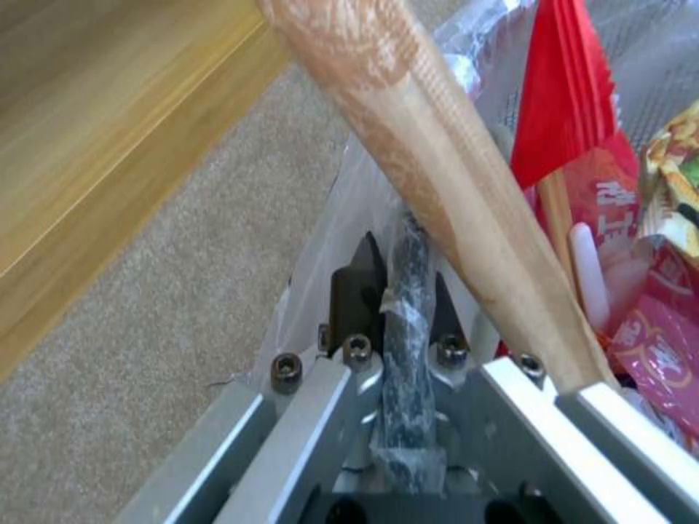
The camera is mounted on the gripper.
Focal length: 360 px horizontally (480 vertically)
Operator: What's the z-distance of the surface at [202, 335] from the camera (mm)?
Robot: Around 452mm.
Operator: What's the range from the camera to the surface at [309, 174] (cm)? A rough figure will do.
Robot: The surface at [309, 174] sits about 56cm away.
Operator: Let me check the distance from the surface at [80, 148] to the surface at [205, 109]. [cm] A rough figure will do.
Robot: My estimate is 17cm.
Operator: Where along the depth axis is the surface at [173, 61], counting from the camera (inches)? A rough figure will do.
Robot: The camera is 20in from the surface at [173, 61].
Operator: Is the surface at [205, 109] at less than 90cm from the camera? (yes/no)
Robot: yes
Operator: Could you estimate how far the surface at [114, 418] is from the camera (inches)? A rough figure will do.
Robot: Around 16in.
